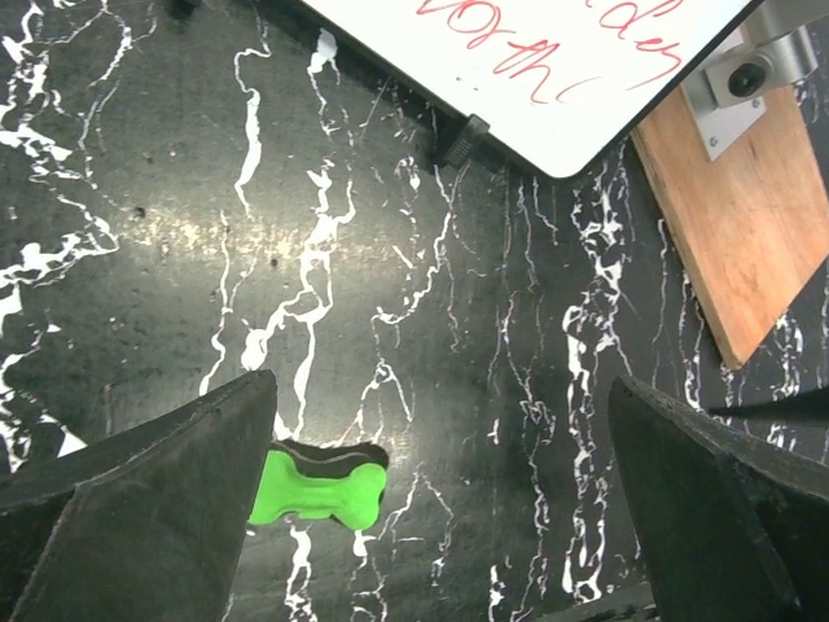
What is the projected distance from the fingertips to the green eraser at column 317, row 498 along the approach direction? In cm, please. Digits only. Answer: 2.5
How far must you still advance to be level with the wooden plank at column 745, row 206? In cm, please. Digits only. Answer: 30.2
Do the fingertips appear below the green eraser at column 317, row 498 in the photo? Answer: no
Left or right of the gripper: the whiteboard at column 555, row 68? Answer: right
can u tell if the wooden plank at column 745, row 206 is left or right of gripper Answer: right
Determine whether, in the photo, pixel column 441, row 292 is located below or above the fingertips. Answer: above
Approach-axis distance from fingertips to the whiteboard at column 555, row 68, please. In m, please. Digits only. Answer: 0.215
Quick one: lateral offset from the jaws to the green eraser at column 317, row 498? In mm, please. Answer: 61 left
